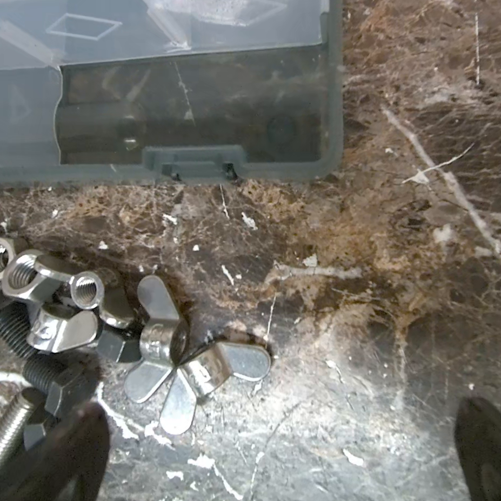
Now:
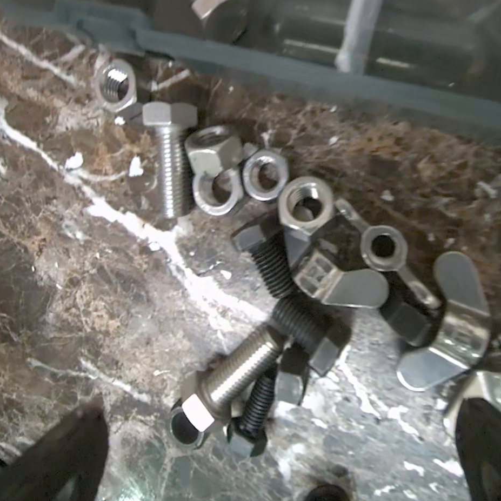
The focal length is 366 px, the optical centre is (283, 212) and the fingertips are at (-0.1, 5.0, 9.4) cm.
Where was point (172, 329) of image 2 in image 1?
out of view
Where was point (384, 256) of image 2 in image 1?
[92, 296]
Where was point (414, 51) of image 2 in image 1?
[97, 128]
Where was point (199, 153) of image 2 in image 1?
out of view
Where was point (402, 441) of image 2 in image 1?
[160, 453]
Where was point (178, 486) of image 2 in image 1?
out of view
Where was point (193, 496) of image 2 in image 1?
out of view
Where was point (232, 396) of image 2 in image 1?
[1, 466]
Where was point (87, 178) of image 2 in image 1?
out of view
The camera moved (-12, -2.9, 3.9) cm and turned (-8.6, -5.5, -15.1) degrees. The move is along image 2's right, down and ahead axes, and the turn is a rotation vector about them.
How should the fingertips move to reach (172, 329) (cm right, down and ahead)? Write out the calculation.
In image 1: out of view, so can't triangulate
Depth ≈ 19.1 cm
Right of the camera ≈ -5.8 cm
Down from the camera ≈ 5.7 cm
From the fingertips = (right, down, depth) − fingertips = (-5.8, 5.7, 19.1) − (-0.1, 5.0, 9.4) = (-5.7, 0.7, 9.7) cm
Between the fingers? no
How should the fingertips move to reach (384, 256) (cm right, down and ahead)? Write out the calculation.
In image 1: (92, 296)
Lens distortion: small
With the camera's turn undone = (92, 296) rotated by (8.6, 5.5, 15.1) degrees = (129, 193)
Shift in x = 129 − 384 = -255 px
Pixels from centre = 129 − 283 = -154 px
Depth = (focal length × move right − pixels from centre × move ahead) / shift = (366 × (-12) − (-154) × 3.9) / (-255) = (-4392 − (-600.6)) / (-255) = -3791.4 / (-255) = 14.9 cm
Right of the camera = (x − centre x) × depth / focal length = (384 − 283) × 14.9 / 366 = 4.1 cm
Down from the camera = (y − centre y) × depth / focal length = (256 − 212) × 14.9 / 366 = 1.8 cm
From the fingertips = (right, down, depth) − fingertips = (4.1, 1.8, 14.9) − (-0.1, 5.0, 9.4) = (4.2, -3.2, 5.5) cm
Between the fingers? no
